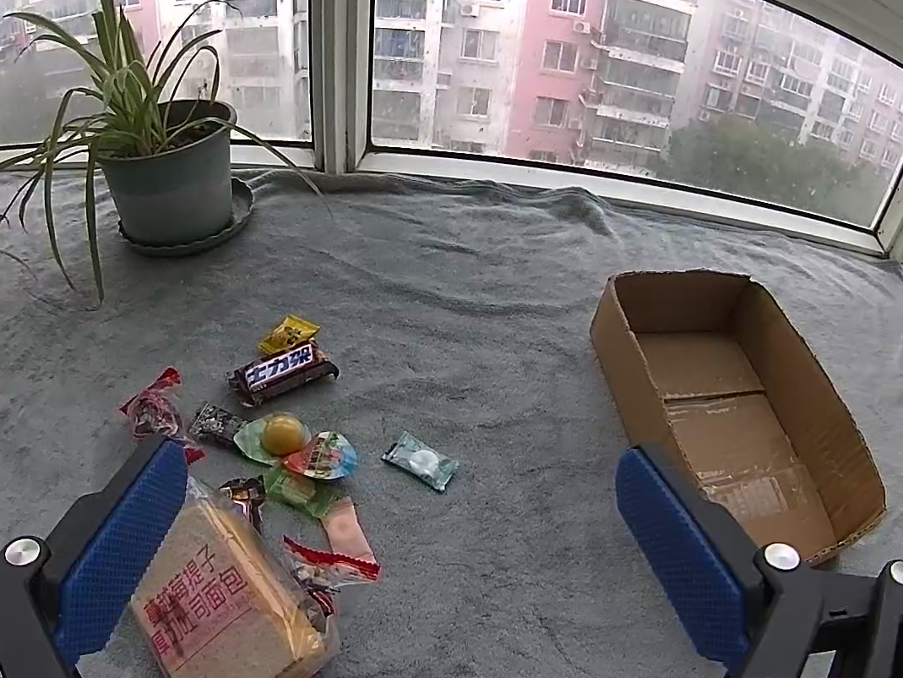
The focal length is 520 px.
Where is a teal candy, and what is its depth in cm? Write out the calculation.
Location: (421, 461)
Edges: (391, 444), (452, 478)
Apparent span = √((452 - 391)² + (478 - 444)²) = 70 px
True span ≈ 4.7 cm
Distance from the camera = focal length · true span / apparent span = 520 · 4.7 / 70 = 34.9 cm
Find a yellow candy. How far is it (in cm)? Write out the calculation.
Location: (287, 334)
Edges: (258, 341), (316, 323)
Apparent span = √((316 - 258)² + (341 - 323)²) = 61 px
True span ≈ 5.1 cm
Distance from the camera = focal length · true span / apparent span = 520 · 5.1 / 61 = 43.5 cm
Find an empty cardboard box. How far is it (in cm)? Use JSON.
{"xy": [733, 412], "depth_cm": 35.9}
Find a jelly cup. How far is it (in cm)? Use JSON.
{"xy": [283, 435], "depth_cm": 32.7}
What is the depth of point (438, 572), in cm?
27.3
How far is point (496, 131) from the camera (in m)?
0.609
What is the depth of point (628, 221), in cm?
58.3
